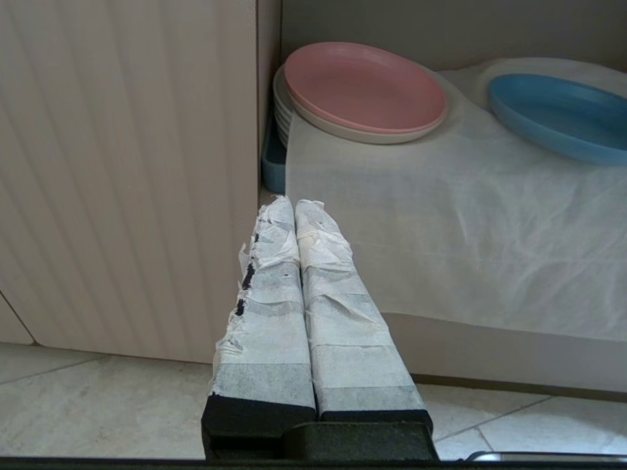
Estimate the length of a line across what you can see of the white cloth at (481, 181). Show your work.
True size ~ 36.3 cm
Edges: (481, 66), (481, 325)
Size in the image = 325 - 66 = 259 px
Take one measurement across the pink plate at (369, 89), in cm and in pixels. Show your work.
True size ~ 19.4 cm
Edges: (285, 70), (445, 106)
Size in the image = sqrt((445 - 285)**2 + (106 - 70)**2) = 164 px
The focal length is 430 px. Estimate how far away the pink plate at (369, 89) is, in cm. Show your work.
Depth = focal length * true size / size in the image = 430 * 19.4 / 164 = 50.9 cm
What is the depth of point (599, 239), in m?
0.475
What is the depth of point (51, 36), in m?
0.361
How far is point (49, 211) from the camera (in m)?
0.514
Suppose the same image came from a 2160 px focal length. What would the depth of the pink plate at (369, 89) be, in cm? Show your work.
Depth = focal length * true size / size in the image = 2160 * 19.4 / 164 = 255.5 cm
